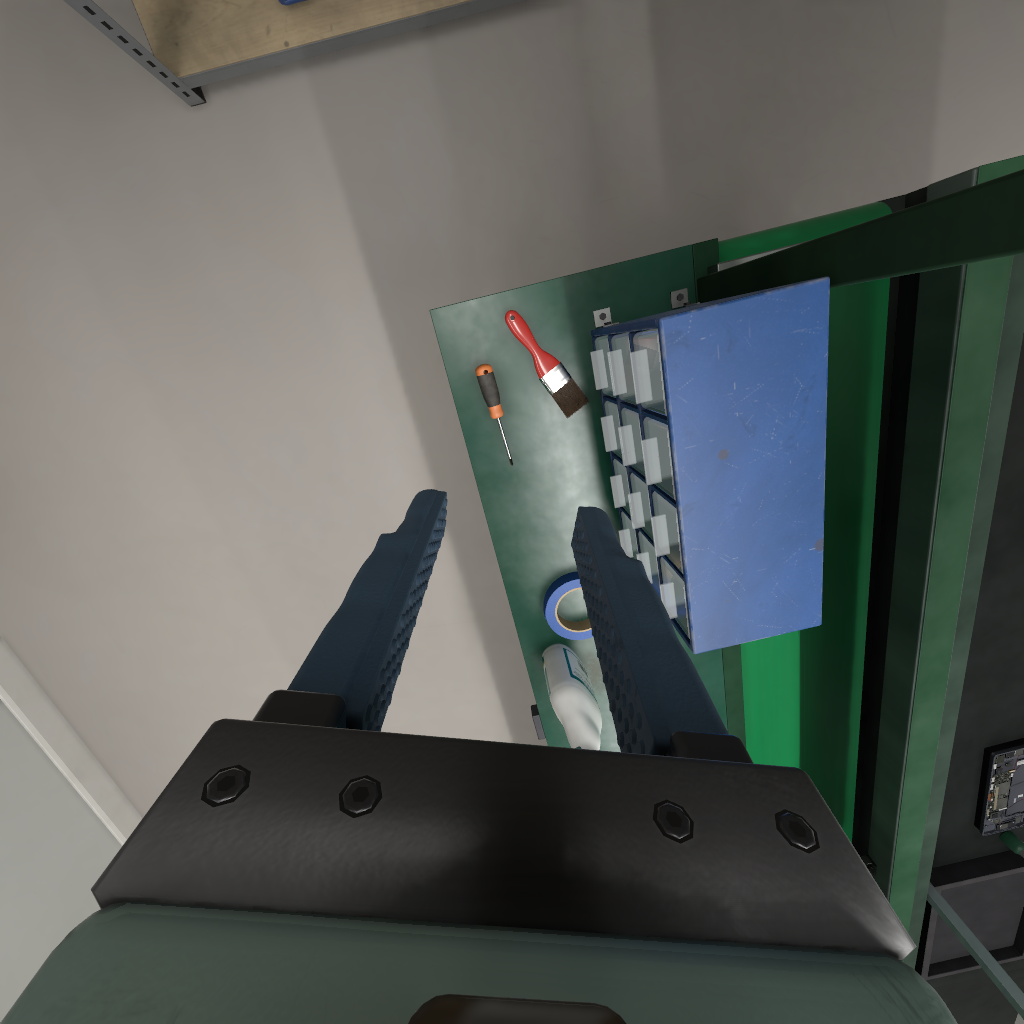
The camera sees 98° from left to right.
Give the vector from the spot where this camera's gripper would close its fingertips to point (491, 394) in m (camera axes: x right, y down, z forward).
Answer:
(-0.026, -0.156, 0.409)

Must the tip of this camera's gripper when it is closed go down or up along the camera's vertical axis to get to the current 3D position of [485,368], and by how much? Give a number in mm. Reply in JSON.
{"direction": "up", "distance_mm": 186}

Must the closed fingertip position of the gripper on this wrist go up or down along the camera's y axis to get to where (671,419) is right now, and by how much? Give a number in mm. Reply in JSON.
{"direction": "up", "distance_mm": 83}

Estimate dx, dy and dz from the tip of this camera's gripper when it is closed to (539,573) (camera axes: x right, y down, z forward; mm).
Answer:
(44, 95, 527)

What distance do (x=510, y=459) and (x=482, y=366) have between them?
13.2cm

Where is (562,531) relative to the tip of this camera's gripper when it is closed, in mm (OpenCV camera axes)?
(78, 27, 505)

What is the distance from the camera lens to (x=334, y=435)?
1346 millimetres

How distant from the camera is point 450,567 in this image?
152.4 cm

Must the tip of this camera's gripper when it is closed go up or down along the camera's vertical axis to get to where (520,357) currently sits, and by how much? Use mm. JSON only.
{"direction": "up", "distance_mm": 207}

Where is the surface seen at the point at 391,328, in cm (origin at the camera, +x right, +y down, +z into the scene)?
(-34.3, -52.3, 125.3)

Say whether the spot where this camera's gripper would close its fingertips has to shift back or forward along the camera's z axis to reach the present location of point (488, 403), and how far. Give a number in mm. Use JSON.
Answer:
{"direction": "forward", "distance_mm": 415}

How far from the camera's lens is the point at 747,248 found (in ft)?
1.868

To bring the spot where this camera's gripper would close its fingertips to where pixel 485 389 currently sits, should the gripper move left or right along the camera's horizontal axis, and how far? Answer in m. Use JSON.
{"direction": "left", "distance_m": 0.034}

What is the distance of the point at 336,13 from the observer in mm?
944

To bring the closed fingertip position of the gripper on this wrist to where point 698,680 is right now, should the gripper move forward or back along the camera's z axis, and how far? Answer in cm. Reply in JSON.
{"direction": "back", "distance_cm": 8.0}

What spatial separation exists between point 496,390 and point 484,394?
17 mm

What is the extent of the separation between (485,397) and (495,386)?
0.019 metres

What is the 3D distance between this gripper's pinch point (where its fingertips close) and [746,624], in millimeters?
399

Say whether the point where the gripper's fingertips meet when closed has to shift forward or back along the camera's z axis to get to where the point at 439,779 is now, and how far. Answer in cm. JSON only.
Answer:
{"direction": "back", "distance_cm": 11.5}

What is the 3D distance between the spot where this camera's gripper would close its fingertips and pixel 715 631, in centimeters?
38.3
